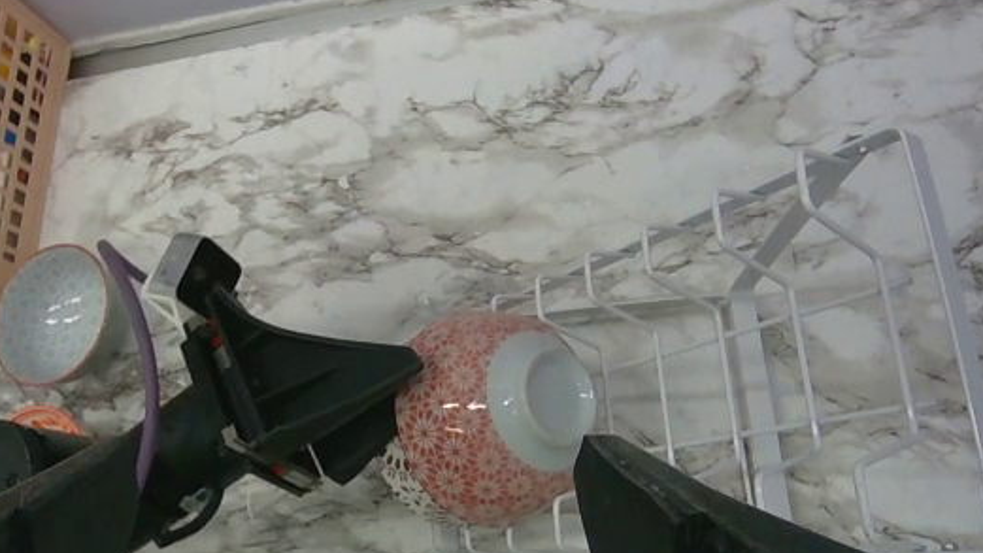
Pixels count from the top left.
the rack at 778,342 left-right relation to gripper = right
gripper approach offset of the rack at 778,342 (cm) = 21.1
